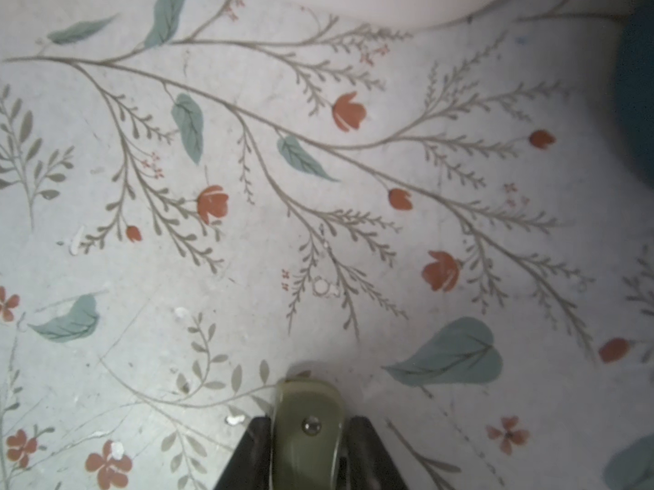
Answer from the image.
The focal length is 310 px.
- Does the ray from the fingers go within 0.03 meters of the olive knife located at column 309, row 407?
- Yes.
